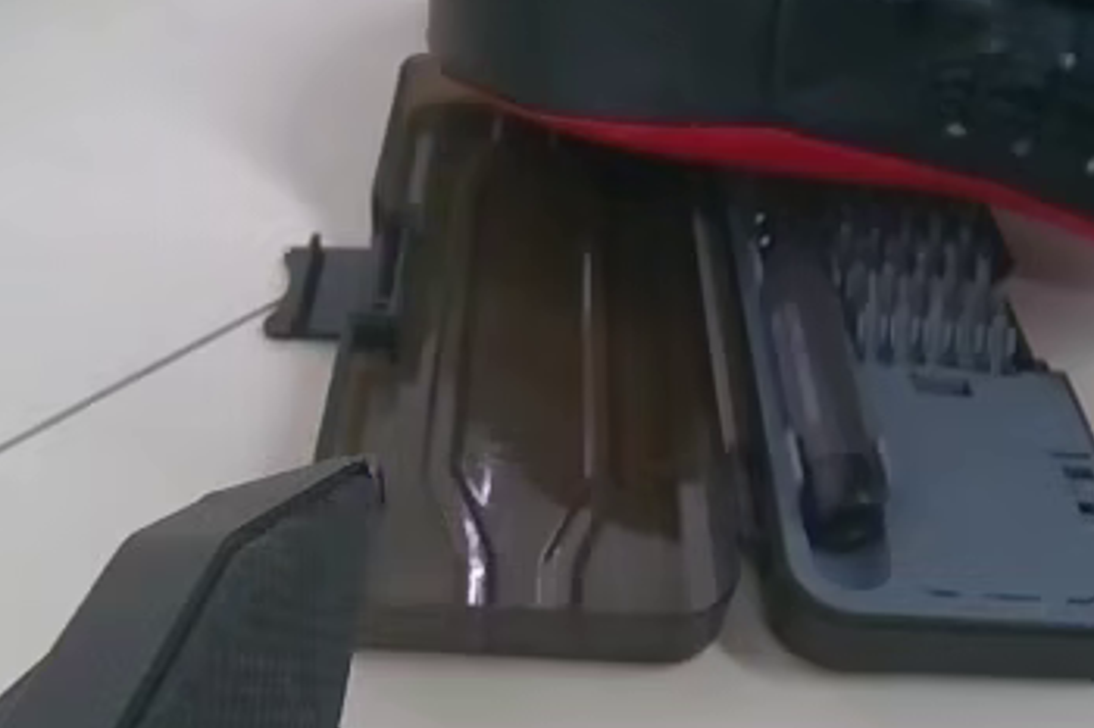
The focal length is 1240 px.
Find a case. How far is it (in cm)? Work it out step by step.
Position in the image: (570, 401)
Endpoints: (337, 351), (1071, 390)
Span in pixels = √((1071 − 337)² + (390 − 351)²) = 735 px
True span ≈ 16.4 cm
Depth = focal length × true span / span in pixels = 1240 × 16.4 / 735 = 27.7 cm
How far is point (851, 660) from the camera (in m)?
0.228
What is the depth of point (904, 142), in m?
0.284
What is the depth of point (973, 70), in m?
0.274
